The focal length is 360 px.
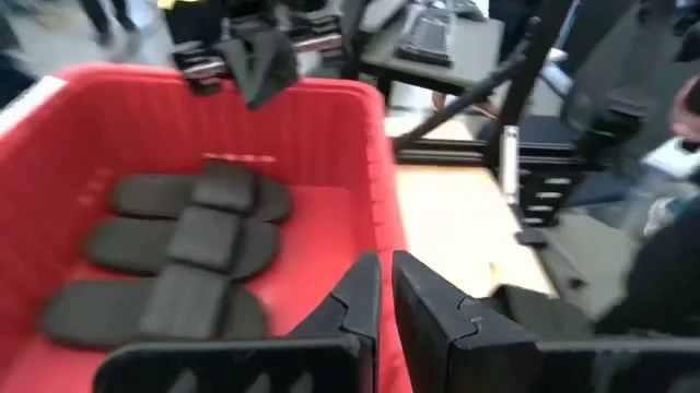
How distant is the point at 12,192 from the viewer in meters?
0.377

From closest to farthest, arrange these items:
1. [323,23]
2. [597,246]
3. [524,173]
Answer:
[323,23], [524,173], [597,246]

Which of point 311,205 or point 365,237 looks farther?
point 311,205

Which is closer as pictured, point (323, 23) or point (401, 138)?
point (323, 23)

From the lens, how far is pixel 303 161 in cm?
60.2

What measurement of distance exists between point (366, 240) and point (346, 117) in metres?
0.223

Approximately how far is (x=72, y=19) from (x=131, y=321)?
357.9cm

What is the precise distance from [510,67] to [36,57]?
10.075ft

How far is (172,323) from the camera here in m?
0.397

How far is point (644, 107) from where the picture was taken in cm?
68.4

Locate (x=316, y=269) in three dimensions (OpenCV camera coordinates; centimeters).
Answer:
(-5.3, 10.2, 52.3)

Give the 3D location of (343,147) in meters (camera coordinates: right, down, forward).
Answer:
(-0.014, -0.085, 0.578)

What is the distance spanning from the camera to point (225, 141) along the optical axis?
569 mm

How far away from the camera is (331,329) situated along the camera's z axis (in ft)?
0.199

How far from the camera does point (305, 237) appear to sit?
562 millimetres

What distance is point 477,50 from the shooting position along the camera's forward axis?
1050 millimetres

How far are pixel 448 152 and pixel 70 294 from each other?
0.687m

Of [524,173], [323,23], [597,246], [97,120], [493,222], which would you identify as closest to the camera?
[323,23]

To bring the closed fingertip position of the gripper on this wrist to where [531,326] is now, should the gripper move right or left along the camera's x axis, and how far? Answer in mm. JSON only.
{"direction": "right", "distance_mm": 209}

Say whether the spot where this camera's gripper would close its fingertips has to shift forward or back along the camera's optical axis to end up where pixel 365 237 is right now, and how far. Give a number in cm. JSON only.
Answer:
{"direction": "forward", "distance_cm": 30.8}

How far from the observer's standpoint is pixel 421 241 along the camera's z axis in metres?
0.594

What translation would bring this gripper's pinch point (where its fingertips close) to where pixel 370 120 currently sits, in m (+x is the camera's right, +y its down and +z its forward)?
(0.013, -0.124, 0.359)

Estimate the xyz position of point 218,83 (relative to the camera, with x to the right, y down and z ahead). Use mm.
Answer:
(-152, -132, 398)

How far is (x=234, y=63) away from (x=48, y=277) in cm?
35.6

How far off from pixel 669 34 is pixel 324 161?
0.652m

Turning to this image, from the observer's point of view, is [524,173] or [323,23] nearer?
[323,23]

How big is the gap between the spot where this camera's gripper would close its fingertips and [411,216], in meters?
0.531
